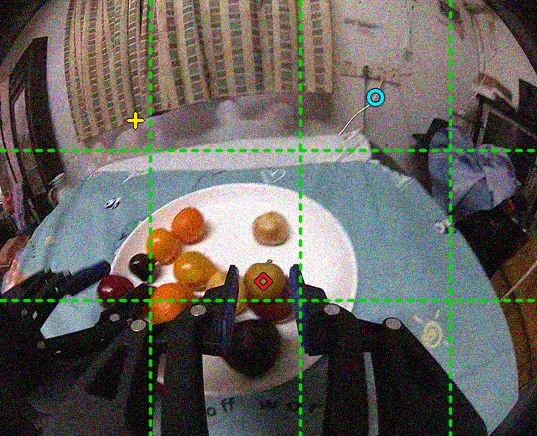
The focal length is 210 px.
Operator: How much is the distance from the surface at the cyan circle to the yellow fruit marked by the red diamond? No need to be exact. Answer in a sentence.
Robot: The distance of the surface at the cyan circle from the yellow fruit marked by the red diamond is about 106 cm.
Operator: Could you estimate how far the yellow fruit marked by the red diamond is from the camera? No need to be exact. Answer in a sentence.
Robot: The yellow fruit marked by the red diamond has a depth from the camera of 13 cm.
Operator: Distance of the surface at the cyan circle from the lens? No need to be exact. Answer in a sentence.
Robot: From the viewpoint of this photo, the surface at the cyan circle is 78 cm away.
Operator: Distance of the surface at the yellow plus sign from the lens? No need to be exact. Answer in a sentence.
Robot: The distance between the lens and the surface at the yellow plus sign is 75 cm.
